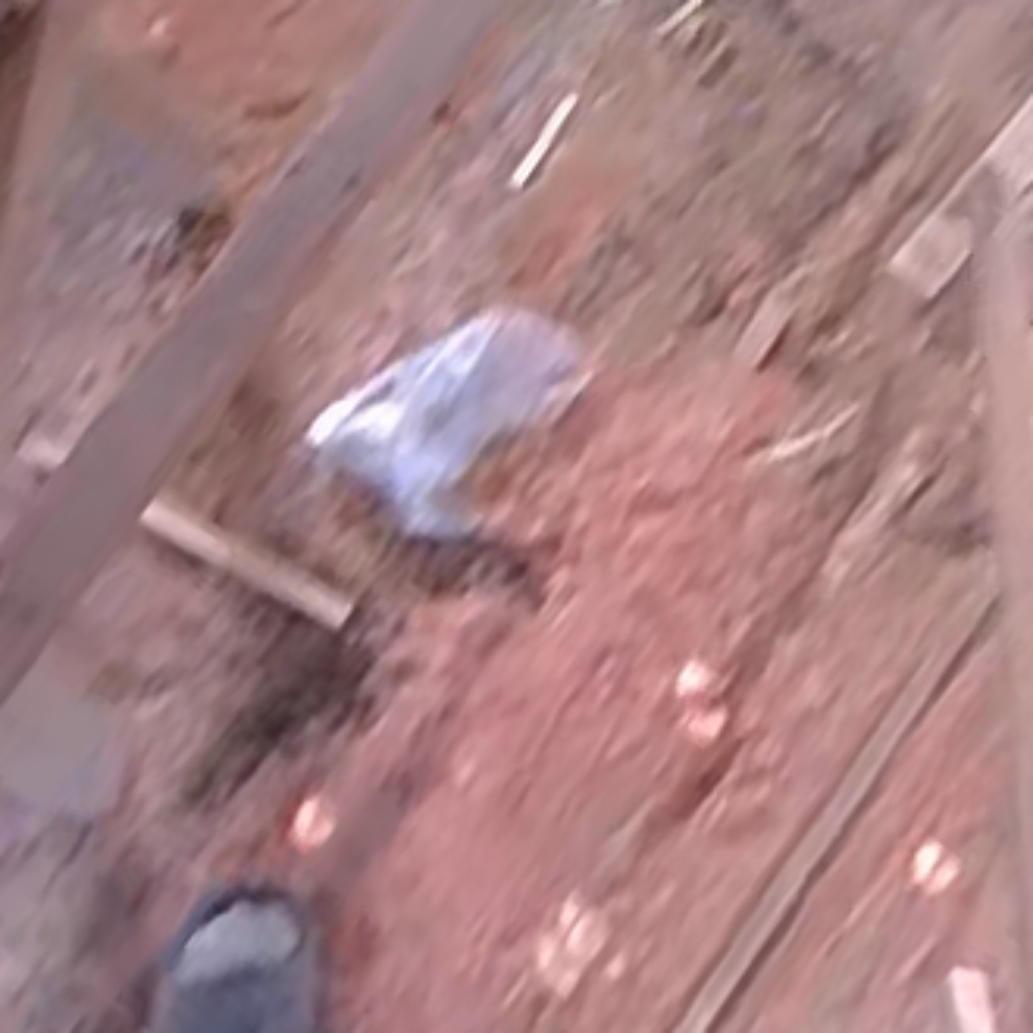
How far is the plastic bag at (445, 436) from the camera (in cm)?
160.1
